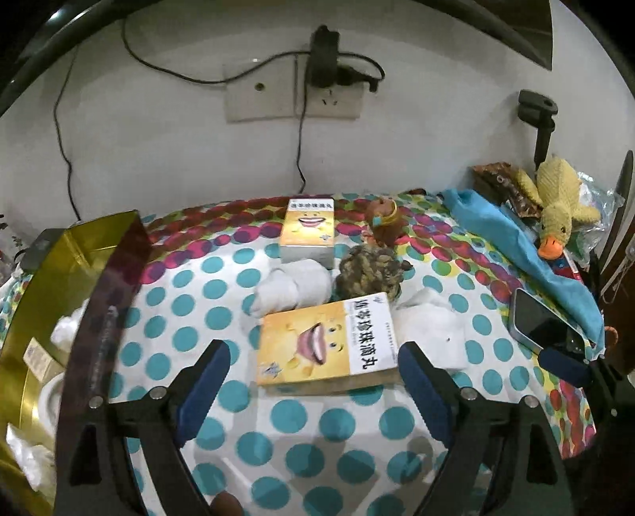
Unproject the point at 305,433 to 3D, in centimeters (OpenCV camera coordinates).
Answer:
(-0.5, 10.3, 13.4)

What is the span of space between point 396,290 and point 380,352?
79 millimetres

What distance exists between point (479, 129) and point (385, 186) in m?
0.212

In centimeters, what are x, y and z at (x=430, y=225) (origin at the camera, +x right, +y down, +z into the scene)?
(16.2, -6.8, 30.4)

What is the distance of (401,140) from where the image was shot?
302 mm

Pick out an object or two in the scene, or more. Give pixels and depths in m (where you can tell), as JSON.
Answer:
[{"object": "dotted cloth", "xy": [317, 432], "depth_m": 0.134}, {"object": "gold tray", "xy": [43, 301]}, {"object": "yellow medicine box", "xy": [326, 349], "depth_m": 0.132}, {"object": "small brown figurine", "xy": [385, 222], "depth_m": 0.211}]

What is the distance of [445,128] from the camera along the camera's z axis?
28.9cm

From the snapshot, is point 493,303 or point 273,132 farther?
point 273,132

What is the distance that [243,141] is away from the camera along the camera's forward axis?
273mm

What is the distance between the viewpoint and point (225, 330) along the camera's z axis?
7.34 inches

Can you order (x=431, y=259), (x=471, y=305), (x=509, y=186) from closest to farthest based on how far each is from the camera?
(x=471, y=305), (x=431, y=259), (x=509, y=186)

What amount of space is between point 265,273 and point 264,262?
0.016 m

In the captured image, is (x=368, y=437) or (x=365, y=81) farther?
(x=365, y=81)

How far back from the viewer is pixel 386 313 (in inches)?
5.25

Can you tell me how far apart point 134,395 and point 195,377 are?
4.99 inches

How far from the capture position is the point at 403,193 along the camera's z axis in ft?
1.213

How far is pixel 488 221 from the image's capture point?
26.5 centimetres

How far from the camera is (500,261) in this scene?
0.850 ft
